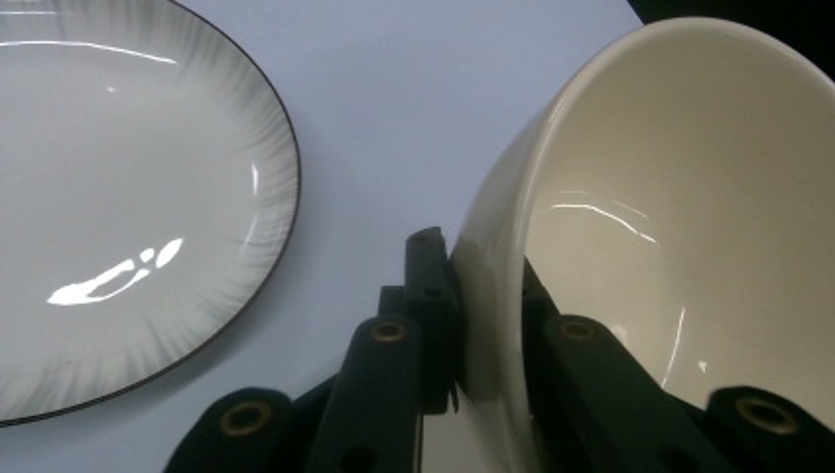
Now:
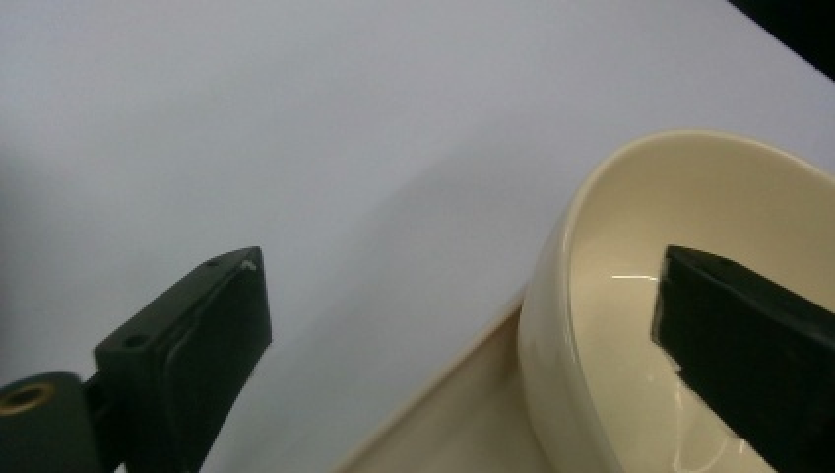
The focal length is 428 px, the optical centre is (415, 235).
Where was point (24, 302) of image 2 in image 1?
[306, 189]
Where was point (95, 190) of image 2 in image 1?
[334, 132]
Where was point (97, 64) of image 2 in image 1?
[327, 52]
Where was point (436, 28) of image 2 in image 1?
[515, 66]
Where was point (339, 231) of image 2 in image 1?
[461, 184]
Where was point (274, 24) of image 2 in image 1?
[423, 45]
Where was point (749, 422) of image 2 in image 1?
on the gripper
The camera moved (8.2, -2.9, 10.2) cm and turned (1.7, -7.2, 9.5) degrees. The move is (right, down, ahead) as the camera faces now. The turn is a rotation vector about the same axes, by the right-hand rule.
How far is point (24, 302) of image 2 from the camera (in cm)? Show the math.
Same point in image 1: (306, 189)
Lens distortion: small
Without the rotation = (306, 189) rotated by (-1.7, 7.2, -9.5) degrees = (357, 216)
Disparity in x = 357 − 24 = 333 px
Pixels from centre = 357 − 415 = -58 px
Depth = (focal length × move right − pixels from centre × move ahead) ÷ disparity = (428 × 8.2 − (-58) × 10.2) ÷ 333 = (3509.6 − (-591.6)) ÷ 333 = 4101.2 ÷ 333 = 12.3 cm
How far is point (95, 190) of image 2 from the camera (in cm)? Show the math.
Same point in image 1: (334, 132)
Lens distortion: small
Without the rotation = (334, 132) rotated by (-1.7, 7.2, -9.5) degrees = (374, 157)
Disparity in x = 374 − 95 = 279 px
Pixels from centre = 374 − 415 = -41 px
Depth = (focal length × move right − pixels from centre × move ahead) ÷ disparity = (428 × 8.2 − (-41) × 10.2) ÷ 279 = (3509.6 − (-418.2)) ÷ 279 = 3927.8 ÷ 279 = 14.1 cm
